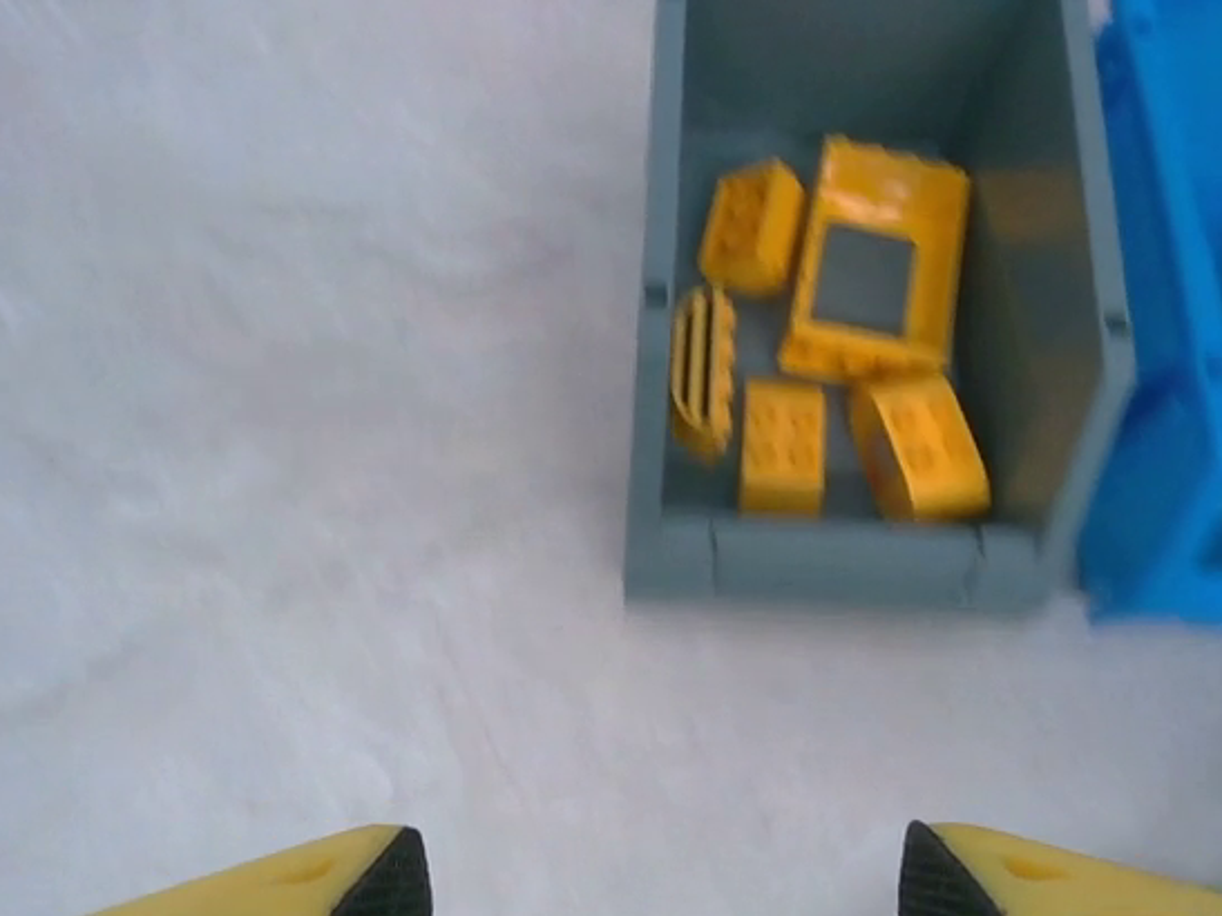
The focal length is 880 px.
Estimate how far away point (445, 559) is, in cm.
35.6
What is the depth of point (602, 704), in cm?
34.2
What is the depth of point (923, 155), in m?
0.411
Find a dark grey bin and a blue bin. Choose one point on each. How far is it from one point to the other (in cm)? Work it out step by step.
Dark grey bin: pixel (850, 559), depth: about 30.3 cm
Blue bin: pixel (1173, 447), depth: about 28.0 cm
Offset across the image: about 10.6 cm
Depth offset = 30.3 - 28.0 = 2.3 cm
Distance = sqrt(offset across the image^2 + depth offset^2) = sqrt(10.6^2 + 2.3^2) = 10.8 cm
